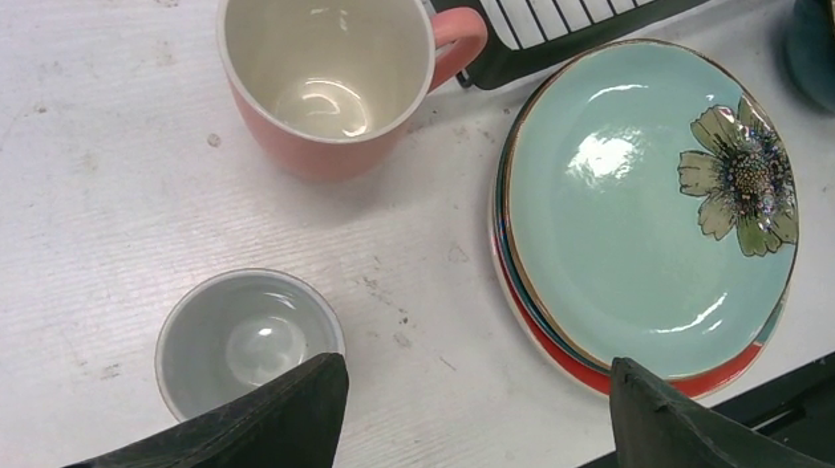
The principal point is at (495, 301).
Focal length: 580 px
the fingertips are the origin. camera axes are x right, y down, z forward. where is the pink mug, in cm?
(-7.5, -14.2, 12.3)

